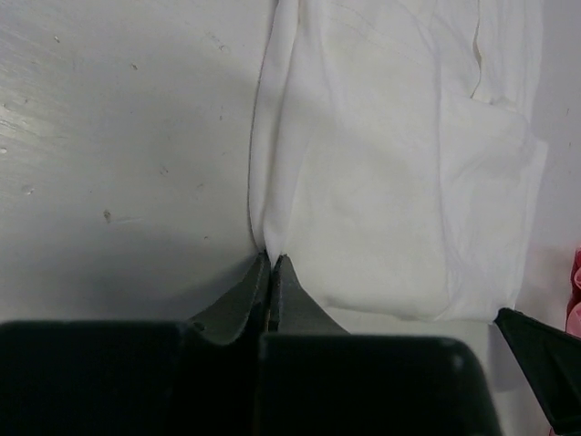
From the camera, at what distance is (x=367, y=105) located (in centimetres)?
17.9

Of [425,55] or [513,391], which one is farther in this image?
[513,391]

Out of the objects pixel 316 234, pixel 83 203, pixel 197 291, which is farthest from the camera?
pixel 316 234

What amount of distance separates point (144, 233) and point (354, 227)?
97 mm

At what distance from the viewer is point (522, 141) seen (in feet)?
0.906

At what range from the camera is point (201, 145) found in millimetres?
133

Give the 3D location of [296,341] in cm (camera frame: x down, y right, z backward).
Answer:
(1.1, 0.1, -3.3)

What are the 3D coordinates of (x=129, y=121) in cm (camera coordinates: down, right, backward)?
(-3.2, -5.3, -11.8)

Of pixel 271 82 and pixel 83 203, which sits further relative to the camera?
pixel 271 82

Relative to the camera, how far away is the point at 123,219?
118 millimetres

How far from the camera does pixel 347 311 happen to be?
0.608ft

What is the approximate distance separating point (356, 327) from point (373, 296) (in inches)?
0.81

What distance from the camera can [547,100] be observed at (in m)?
0.342

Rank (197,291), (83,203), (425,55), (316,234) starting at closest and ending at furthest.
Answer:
(83,203) → (197,291) → (316,234) → (425,55)

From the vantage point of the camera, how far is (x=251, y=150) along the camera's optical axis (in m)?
0.146

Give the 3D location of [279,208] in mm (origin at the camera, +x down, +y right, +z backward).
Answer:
(-4, -5, -150)

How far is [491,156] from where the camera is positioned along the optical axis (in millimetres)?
259

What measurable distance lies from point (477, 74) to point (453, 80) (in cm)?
3.1

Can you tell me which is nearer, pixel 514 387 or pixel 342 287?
pixel 342 287

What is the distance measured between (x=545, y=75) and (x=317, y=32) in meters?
0.295

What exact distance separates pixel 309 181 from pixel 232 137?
0.130 ft

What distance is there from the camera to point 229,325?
0.076 m
